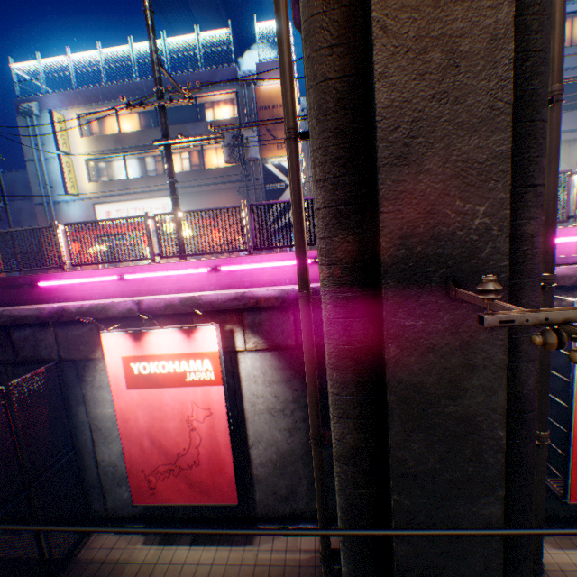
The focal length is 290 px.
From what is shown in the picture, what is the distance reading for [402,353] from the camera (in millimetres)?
3828

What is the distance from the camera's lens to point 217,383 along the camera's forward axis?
6.36 metres

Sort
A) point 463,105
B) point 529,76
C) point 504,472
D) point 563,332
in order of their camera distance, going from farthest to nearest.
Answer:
point 504,472
point 529,76
point 463,105
point 563,332

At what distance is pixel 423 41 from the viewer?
326 cm

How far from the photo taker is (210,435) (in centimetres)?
657

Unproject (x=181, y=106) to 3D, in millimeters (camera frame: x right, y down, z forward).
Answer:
(-7441, -12653, 20094)

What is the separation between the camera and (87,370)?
732 centimetres

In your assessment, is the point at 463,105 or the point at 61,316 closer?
the point at 463,105

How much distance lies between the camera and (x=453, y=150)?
3404 mm

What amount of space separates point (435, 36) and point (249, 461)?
8.72m

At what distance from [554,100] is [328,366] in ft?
15.9

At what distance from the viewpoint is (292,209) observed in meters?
4.55

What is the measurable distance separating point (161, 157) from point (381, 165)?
21525 millimetres

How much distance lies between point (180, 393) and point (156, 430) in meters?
1.14

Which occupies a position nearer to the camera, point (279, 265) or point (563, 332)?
point (563, 332)

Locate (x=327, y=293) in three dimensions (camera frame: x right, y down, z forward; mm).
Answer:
(579, 73, 4262)

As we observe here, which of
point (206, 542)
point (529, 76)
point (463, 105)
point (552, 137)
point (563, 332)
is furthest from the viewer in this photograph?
point (206, 542)

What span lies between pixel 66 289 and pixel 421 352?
8.32 m

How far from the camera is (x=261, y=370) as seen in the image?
6.93 meters

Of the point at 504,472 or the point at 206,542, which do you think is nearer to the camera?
the point at 504,472

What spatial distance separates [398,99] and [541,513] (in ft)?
22.3

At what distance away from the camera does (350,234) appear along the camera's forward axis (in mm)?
4023

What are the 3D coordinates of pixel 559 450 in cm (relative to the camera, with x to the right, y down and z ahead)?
(578, 346, 616)
